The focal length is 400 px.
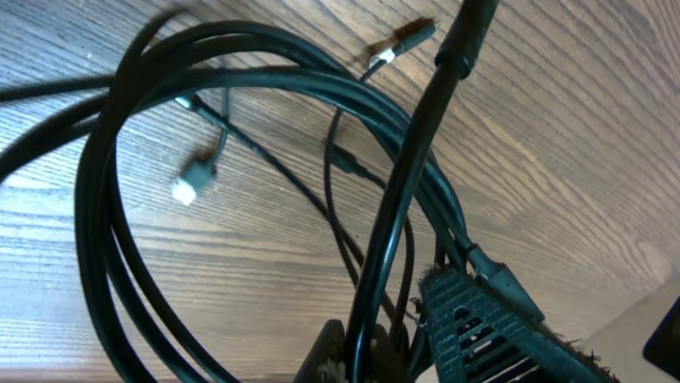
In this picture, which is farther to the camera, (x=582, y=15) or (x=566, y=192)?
(x=566, y=192)

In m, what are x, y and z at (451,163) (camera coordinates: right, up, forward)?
(0.088, 0.022, 0.308)

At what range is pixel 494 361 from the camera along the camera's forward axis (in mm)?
130

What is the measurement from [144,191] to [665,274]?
2.705ft

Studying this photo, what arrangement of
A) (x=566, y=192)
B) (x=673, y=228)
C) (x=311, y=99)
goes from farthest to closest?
(x=673, y=228) > (x=566, y=192) > (x=311, y=99)

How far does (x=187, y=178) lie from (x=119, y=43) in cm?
8.3

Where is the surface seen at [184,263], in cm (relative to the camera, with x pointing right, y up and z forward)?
(-11.1, -5.2, 28.9)

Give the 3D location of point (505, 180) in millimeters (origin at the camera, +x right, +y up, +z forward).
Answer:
(147, 10, 344)

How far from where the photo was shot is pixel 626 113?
0.34 meters

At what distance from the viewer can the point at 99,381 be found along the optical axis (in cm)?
34.3

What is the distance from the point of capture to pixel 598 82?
0.985 ft

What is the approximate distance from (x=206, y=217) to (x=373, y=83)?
139mm

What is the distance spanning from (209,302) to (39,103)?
0.624ft

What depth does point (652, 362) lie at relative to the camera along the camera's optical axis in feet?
0.50

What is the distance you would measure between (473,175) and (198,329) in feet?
0.88

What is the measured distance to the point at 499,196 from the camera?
0.36 meters

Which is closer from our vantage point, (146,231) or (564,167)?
(146,231)

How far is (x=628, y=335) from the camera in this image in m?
0.71

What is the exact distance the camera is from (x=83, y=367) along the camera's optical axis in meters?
0.33

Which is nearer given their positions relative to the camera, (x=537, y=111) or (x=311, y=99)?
(x=311, y=99)

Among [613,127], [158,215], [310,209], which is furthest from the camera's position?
[613,127]

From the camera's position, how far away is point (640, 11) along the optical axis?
0.876 ft

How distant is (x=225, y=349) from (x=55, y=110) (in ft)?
0.86
